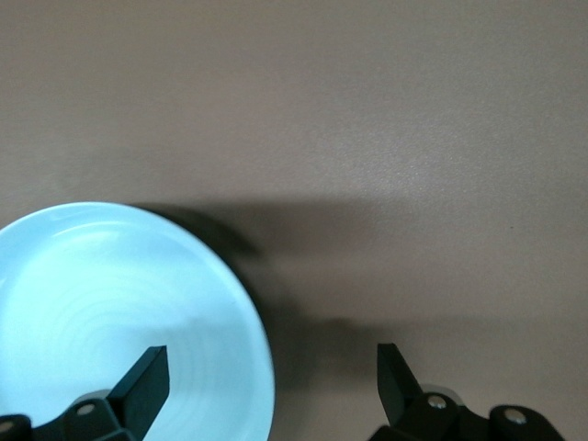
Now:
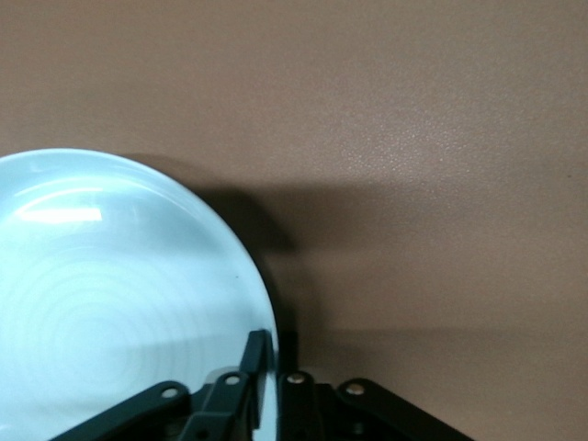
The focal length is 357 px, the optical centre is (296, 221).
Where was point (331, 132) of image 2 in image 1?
[321, 187]
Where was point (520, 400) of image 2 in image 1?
[475, 410]
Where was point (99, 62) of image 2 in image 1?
[132, 125]
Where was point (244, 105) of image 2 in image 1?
[251, 163]
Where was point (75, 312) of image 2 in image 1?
[104, 332]
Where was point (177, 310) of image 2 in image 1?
[191, 331]
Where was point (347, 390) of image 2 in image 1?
on the gripper
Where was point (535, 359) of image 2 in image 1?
[487, 376]
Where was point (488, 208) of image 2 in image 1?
[448, 251]
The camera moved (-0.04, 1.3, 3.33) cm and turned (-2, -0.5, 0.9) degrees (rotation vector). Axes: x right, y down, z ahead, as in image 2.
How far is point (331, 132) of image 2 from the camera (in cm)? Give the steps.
In image 1: (321, 187)
Lens distortion: small
With the camera's turn undone = (321, 187) rotated by (2, 0.5, -0.9) degrees = (324, 174)
Disparity in y = 174 - 132 = 42 px
Pixels from centre = 174 - 221 = -47 px
Depth = (focal length * move down - pixels from centre * move ahead) / disparity = (357 * 1.3 - (-47) * 3.33) / 42 = (464.1 - (-156.51)) / 42 = 620.61 / 42 = 14.8 cm
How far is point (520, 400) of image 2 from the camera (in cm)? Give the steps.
In image 1: (475, 410)
Lens distortion: small
With the camera's turn undone = (475, 410) rotated by (2, 0.5, -0.9) degrees = (479, 392)
Disparity in x = 479 - 520 = -41 px
Pixels from centre = 479 - 296 = 183 px
Depth = (focal length * move right - pixels from centre * move ahead) / disparity = (357 * (-0.04) - 183 * 3.33) / (-41) = (-14.28 - 609.39) / (-41) = -623.67 / (-41) = 15.2 cm
